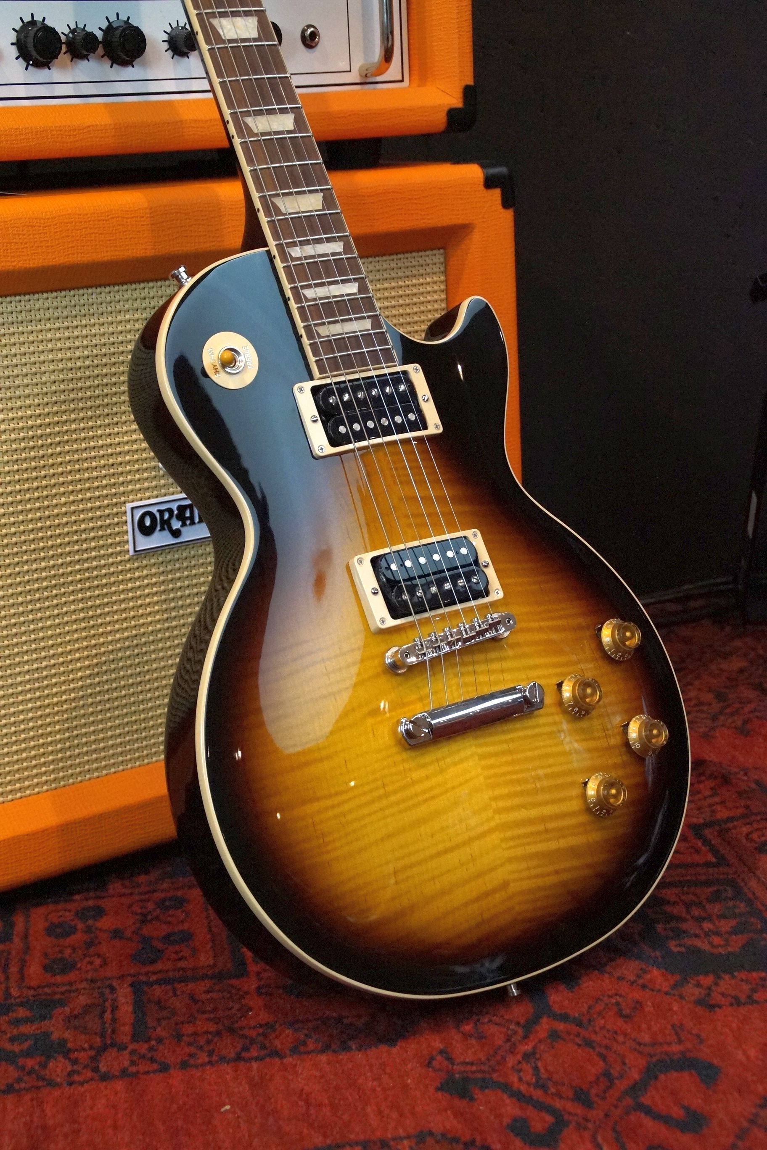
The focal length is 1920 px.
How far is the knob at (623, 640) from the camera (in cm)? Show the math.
Opposite edges: (619, 618), (619, 661)
Physical span ~ 2.5 cm
Span in the image = 661 - 618 = 43 px
Depth = focal length * physical span / span in the image = 1920 * 2.5 / 43 = 111.6 cm
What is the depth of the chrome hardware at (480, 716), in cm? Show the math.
Opposite edges: (401, 734), (544, 693)
Physical span ~ 8.3 cm
Span in the image = sqrt((544 - 401)**2 + (734 - 693)**2) = 149 px
Depth = focal length * physical span / span in the image = 1920 * 8.3 / 149 = 107.0 cm
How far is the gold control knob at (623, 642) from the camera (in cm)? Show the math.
Opposite edges: (618, 618), (618, 661)
Physical span ~ 2.6 cm
Span in the image = 661 - 618 = 43 px
Depth = focal length * physical span / span in the image = 1920 * 2.6 / 43 = 116.1 cm
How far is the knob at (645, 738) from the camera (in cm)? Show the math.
Opposite edges: (646, 714), (646, 757)
Physical span ~ 2.5 cm
Span in the image = 757 - 714 = 43 px
Depth = focal length * physical span / span in the image = 1920 * 2.5 / 43 = 111.6 cm
